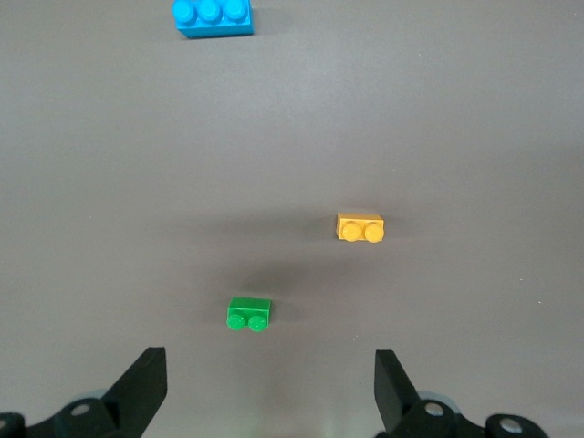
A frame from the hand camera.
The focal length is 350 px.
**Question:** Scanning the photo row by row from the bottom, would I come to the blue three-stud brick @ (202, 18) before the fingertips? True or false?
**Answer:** False.

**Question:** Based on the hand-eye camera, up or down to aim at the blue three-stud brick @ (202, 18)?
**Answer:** Up, in the camera frame.

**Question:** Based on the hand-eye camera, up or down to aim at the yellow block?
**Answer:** Up, in the camera frame.

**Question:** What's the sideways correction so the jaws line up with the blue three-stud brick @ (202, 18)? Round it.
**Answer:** 4 inches to the left.

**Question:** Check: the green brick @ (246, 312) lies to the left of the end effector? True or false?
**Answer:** True

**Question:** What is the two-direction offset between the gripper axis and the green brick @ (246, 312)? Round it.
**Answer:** Move 2 inches to the left and 4 inches down.

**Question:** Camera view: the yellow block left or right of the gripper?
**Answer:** My answer: right.

